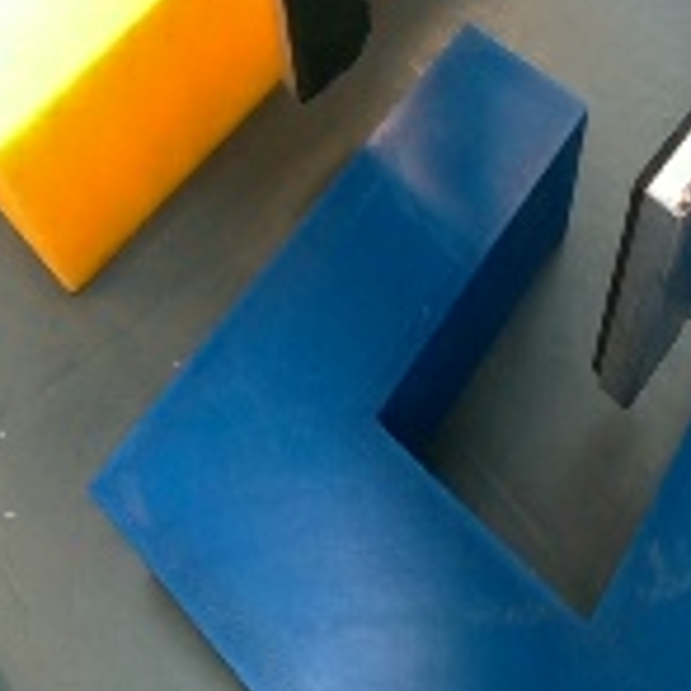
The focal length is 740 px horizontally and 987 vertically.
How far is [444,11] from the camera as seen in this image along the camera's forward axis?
0.196 metres

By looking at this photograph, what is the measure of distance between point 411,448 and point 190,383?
43 millimetres

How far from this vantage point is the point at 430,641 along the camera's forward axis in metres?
0.104

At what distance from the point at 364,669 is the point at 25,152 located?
3.87 inches

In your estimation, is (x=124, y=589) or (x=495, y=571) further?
(x=124, y=589)

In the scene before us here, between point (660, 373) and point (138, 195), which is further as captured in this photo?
point (138, 195)

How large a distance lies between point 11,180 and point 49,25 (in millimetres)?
25

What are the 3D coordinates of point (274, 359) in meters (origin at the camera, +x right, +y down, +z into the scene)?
(-0.011, 0.002, 0.124)

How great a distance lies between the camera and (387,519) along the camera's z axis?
0.111m

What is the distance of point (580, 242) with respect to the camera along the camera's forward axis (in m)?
0.162

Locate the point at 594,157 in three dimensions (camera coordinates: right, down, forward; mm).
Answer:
(60, -34, 171)

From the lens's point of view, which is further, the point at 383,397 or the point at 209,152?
the point at 209,152

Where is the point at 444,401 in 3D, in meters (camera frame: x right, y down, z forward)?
(0.020, 0.008, 0.145)

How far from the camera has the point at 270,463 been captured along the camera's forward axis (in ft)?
0.384

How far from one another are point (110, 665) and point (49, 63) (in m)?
0.087

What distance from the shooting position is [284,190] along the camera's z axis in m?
0.177

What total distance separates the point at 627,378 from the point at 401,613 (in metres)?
0.058

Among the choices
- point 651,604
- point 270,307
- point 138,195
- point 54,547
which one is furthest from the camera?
point 138,195

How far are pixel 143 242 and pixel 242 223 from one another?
0.023 meters

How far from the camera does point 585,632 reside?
0.101 metres

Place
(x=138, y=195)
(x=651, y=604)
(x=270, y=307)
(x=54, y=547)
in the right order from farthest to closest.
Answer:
(x=138, y=195), (x=54, y=547), (x=270, y=307), (x=651, y=604)

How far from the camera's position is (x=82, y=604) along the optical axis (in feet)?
0.472

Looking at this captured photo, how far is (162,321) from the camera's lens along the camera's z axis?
166mm
